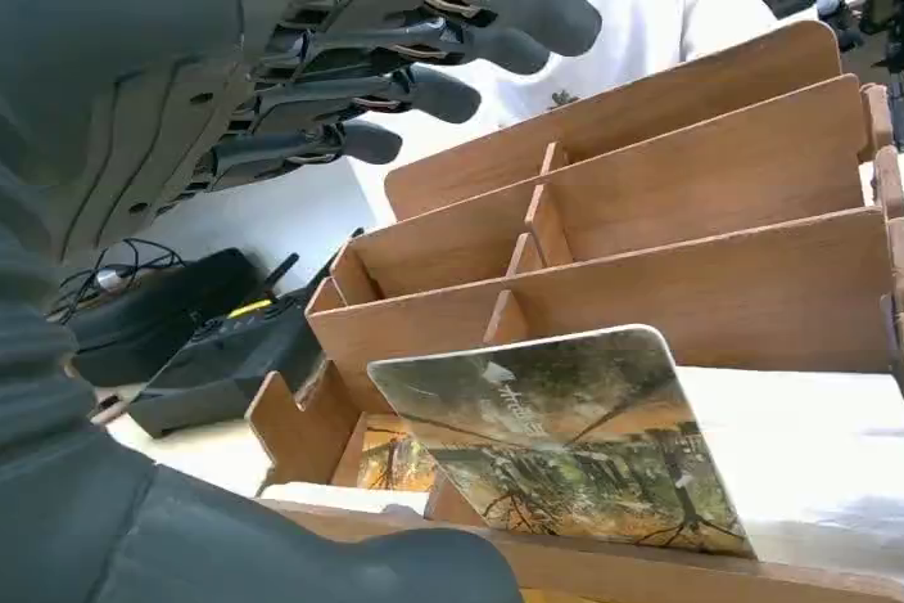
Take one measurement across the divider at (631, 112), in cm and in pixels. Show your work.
Real size ≈ 18.7 cm
Opposite edges: (388, 196), (834, 43)
Apparent size = √((834 − 388)² + (196 − 43)²) = 472 px
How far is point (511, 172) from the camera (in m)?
0.237
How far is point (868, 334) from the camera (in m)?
0.135
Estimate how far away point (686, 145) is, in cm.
17.9
